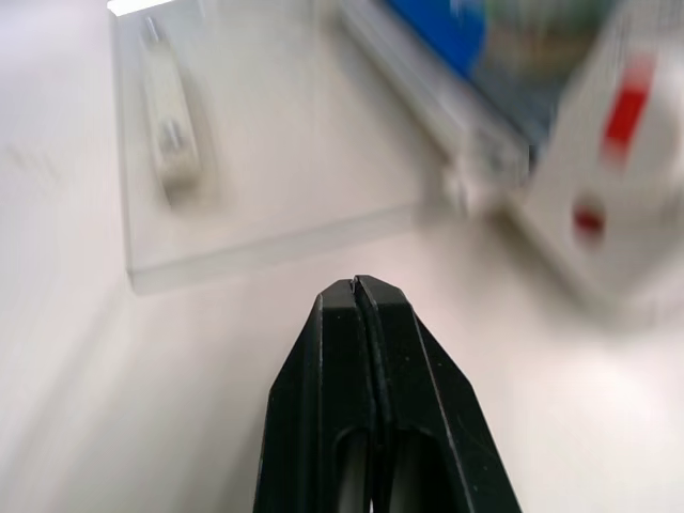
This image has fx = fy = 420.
### Range to the spot at (126, 370)? Reply in plain English.
Seen from the camera, the spot at (126, 370) lies at a depth of 0.14 metres.

### How much distance separates the camera from the spot at (311, 325)? Reply in plain English.
From where the picture was taken, the spot at (311, 325) is about 0.07 metres away.

### Of the two, the spot at (71, 372) and the spot at (333, 342), which is closest to the camera? Reply in plain English.
The spot at (71, 372) and the spot at (333, 342) differ in depth, and the closer of them is the spot at (333, 342).

### does the camera sit more than 0.09 metres from the spot at (358, 364)
No.

### Estimate the camera's range to the spot at (347, 371). Reply in plain English.
The camera sees the spot at (347, 371) at a depth of 0.06 metres.

### The spot at (71, 372) to the spot at (306, 346), how far? Reply in plain English.
A string stretched from the spot at (71, 372) to the spot at (306, 346) would measure 0.12 metres.

### how far apart the spot at (333, 342) and the spot at (126, 370)
Reply in plain English.
distance from the spot at (333, 342) to the spot at (126, 370) is roughly 0.11 metres

### Can you tell how far the spot at (306, 346) is from the camera? Reply in plain English.
The depth of the spot at (306, 346) is 0.07 metres.

